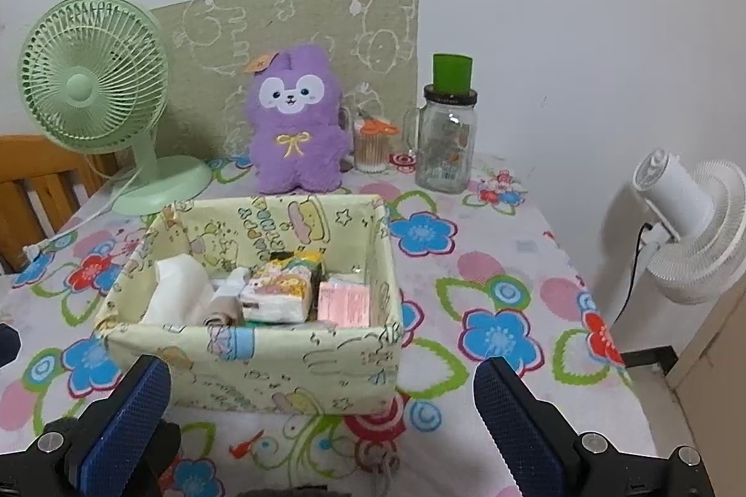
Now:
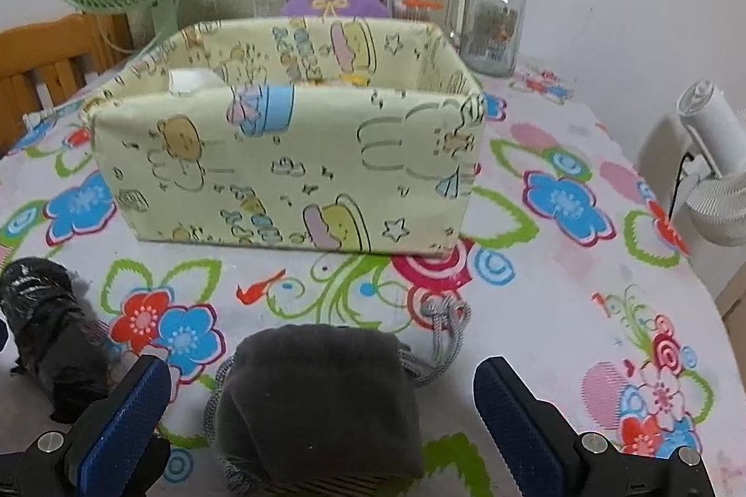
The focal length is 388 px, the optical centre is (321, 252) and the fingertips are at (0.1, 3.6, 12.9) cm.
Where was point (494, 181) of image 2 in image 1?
[434, 330]
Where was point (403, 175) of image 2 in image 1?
[342, 376]
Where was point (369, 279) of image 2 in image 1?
[326, 435]
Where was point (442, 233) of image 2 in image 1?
[378, 403]
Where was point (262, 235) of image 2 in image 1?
[244, 407]
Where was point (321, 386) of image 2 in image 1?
out of view
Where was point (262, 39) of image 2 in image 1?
[230, 218]
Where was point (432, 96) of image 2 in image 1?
[356, 331]
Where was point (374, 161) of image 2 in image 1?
[319, 370]
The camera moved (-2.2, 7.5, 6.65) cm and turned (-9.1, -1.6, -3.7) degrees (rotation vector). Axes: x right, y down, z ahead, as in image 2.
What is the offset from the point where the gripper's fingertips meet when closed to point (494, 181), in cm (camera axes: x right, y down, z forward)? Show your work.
In image 1: (434, 330)
Lens distortion: too large to triangulate
Depth ≈ 26.4 cm
Right of the camera ≈ 12.8 cm
Down from the camera ≈ -5.2 cm
Offset = (right, down, depth) - fingertips = (12.8, -5.2, 26.4) - (0.1, 3.6, 12.9) = (12.7, -8.8, 13.5) cm
Would closing now pinch that exact spot? no
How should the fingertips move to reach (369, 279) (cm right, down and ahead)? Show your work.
In image 1: (326, 435)
Lens distortion: too large to triangulate
Depth ≈ 20.5 cm
Right of the camera = (x - centre x) × depth / focal length = (369 - 321) × 20.5 / 388 = 2.5 cm
Down from the camera = (y - centre y) × depth / focal length = (279 - 252) × 20.5 / 388 = 1.4 cm
Offset = (right, down, depth) - fingertips = (2.5, 1.4, 20.5) - (0.1, 3.6, 12.9) = (2.4, -2.2, 7.6) cm
Would closing now pinch that exact spot? no
